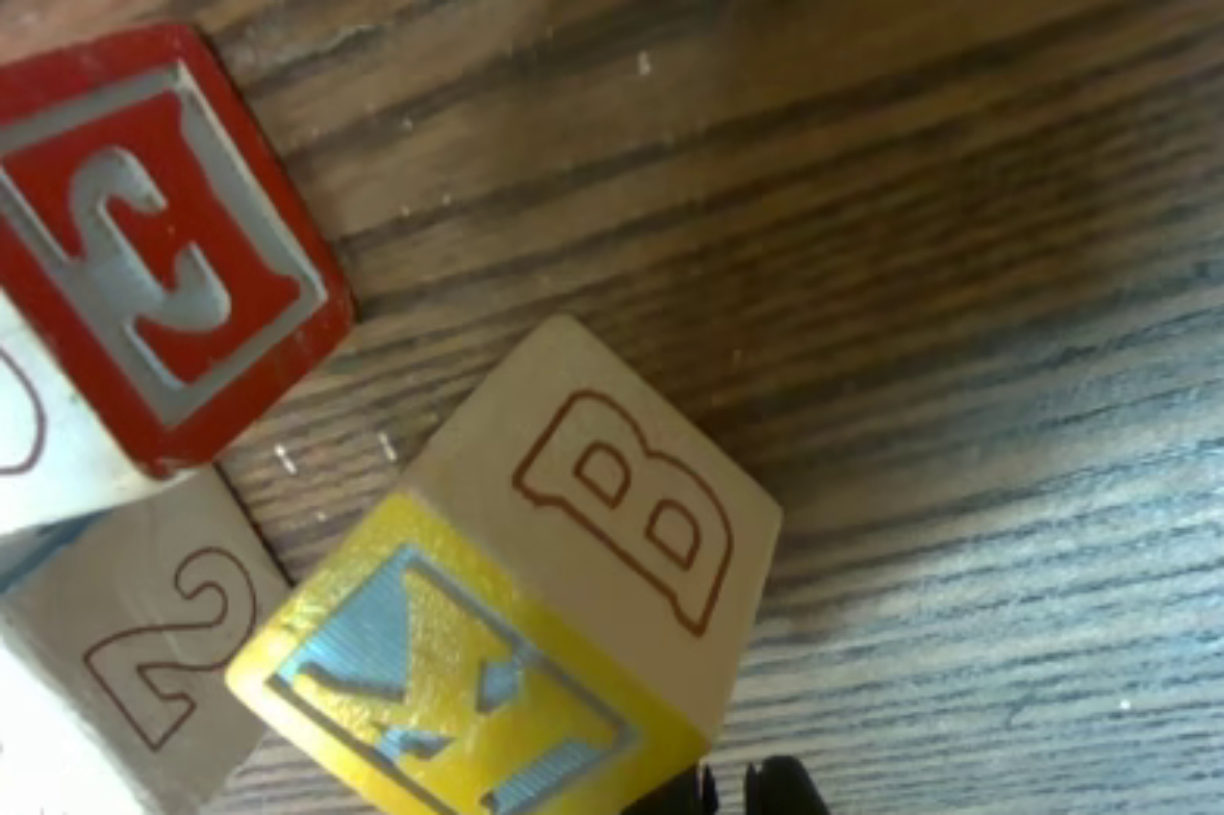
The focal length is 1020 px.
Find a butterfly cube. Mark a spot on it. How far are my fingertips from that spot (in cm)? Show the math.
Where the fingertips would meet: pixel (751, 804), depth ~ 9.5 cm
Butterfly cube: pixel (494, 660), depth ~ 7.3 cm
Forward = object depth - fingertip depth = 7.3 - 9.5 = -2.2 cm
Right of the fingertips ~ -1.8 cm
Down from the fingertips ~ -1.8 cm
Distance = sqrt(forward**2 + right**2 + down**2) = sqrt((-2.2)**2 + (-1.8)**2 + (-1.8)**2) = 3.4 cm
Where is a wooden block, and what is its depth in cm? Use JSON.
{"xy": [57, 295], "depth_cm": 6.8}
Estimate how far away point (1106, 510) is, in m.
0.09
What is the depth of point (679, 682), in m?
0.07
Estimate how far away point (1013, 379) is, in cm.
8.8
